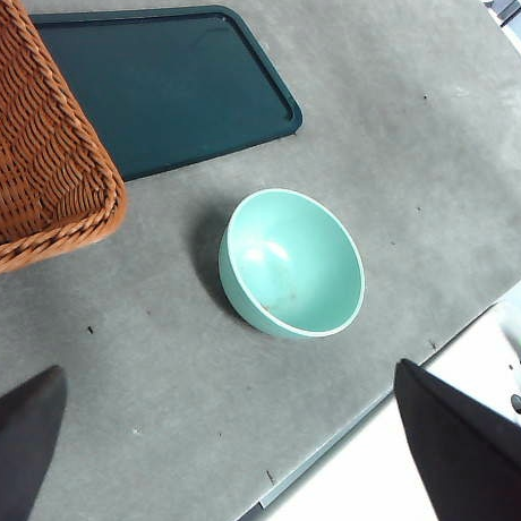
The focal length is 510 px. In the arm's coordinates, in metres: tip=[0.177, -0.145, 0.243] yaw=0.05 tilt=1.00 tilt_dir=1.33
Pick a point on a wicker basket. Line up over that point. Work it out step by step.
Wicker basket: at (54, 185)
Where the gripper would land: (73, 501)
Gap right in the image ≈ -0.051 m
Gap up in the image ≈ 0.187 m
Image right, in the arm's axes = (cos(yaw), sin(yaw)) = (cos(0.05), sin(0.05)) = (0.999, 0.050)
Image up, in the arm's axes = (-sin(yaw), cos(yaw)) = (-0.050, 0.999)
Move = gap right × image right + gap up × image up = -0.051 × (0.999, 0.050) + 0.187 × (-0.050, 0.999) = (-0.060, 0.184) m
Target = tip + move = (0.177, -0.145) + (-0.060, 0.184) = (0.117, 0.039) m
Length of the move = √((-0.060)² + 0.184²) = 0.194 m
Lined up before moving (within 0.02 m)? 0.194 ≥ 0.02, so no
